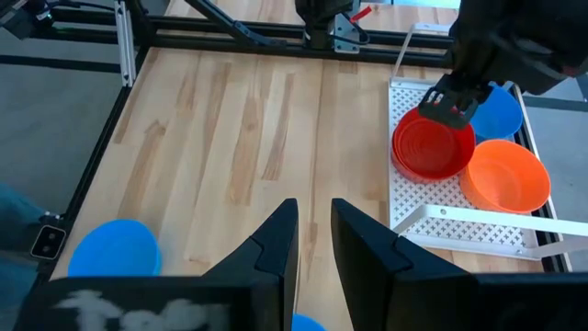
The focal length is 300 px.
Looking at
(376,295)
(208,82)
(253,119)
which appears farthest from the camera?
(208,82)

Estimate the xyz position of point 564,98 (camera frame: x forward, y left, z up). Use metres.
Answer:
(1.609, -1.483, 0.351)

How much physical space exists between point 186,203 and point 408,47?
538 millimetres

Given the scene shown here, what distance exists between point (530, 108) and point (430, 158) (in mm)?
1527

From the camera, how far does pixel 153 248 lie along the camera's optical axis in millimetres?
425

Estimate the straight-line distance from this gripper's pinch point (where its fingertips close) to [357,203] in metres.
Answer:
0.39

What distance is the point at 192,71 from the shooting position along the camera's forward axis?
1.993 ft

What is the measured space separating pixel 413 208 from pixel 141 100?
53.1 cm

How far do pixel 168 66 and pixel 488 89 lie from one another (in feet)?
1.85

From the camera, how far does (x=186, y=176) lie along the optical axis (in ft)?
1.66

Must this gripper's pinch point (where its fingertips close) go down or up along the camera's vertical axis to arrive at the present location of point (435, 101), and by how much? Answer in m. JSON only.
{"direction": "up", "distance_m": 0.094}

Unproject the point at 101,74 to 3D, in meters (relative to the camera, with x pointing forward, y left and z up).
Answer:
(1.668, 1.071, 0.498)

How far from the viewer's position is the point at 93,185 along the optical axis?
0.50 metres

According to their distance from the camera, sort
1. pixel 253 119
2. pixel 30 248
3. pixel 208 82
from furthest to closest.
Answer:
pixel 208 82
pixel 253 119
pixel 30 248

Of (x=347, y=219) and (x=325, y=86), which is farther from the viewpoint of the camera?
(x=325, y=86)

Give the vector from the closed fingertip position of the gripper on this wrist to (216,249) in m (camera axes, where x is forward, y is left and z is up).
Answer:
(0.344, 0.125, -0.112)

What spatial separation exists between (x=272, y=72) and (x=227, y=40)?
120mm

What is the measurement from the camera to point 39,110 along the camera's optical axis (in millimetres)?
1563

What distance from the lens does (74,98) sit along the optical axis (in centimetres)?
159.6

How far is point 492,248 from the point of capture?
0.45 m

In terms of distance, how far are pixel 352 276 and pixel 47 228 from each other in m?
0.50

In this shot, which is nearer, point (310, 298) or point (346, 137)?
point (310, 298)

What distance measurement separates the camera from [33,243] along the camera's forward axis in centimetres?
40.6

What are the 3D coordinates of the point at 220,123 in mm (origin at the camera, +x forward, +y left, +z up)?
(552, 131, 73)

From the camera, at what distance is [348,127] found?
0.55 meters

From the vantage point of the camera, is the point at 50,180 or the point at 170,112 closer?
the point at 170,112

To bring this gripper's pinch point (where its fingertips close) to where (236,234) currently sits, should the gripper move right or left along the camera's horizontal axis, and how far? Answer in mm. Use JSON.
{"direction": "left", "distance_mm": 96}
